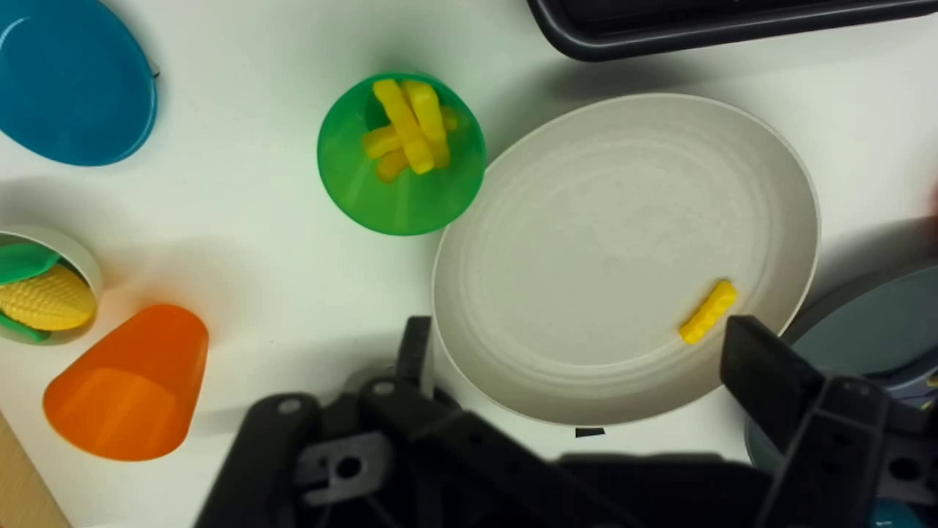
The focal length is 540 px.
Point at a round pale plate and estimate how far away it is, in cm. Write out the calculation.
Pixel: (601, 235)
Edge pixels: (474, 385), (774, 130)
Span in the image = sqrt((774 - 474)^2 + (385 - 130)^2) = 394 px
Actual span: about 24.8 cm
Distance = focal length * actual span / span in the image = 540 * 24.8 / 394 = 34.0 cm
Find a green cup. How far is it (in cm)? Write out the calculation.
Pixel: (399, 205)
Edge pixels: (317, 154), (485, 154)
Span in the image = 485 - 317 = 168 px
Actual span: about 8.1 cm
Distance = focal length * actual span / span in the image = 540 * 8.1 / 168 = 26.0 cm
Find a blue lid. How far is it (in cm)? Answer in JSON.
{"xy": [73, 80], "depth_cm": 28.8}
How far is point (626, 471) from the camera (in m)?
0.09
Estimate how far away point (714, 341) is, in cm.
40.2
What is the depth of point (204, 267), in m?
0.36
